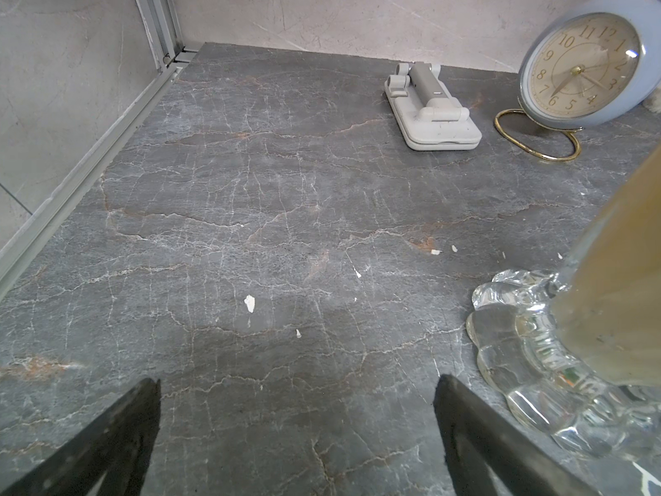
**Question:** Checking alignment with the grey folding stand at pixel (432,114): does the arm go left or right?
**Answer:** right

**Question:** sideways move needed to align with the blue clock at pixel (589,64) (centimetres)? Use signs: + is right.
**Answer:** +22.4

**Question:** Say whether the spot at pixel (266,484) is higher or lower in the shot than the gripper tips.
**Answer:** lower

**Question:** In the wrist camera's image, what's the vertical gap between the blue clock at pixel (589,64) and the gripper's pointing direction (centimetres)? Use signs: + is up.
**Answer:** +10.3

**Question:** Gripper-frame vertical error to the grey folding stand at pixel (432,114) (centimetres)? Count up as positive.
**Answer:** +6.8

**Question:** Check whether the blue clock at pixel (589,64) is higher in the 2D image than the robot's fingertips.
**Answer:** yes

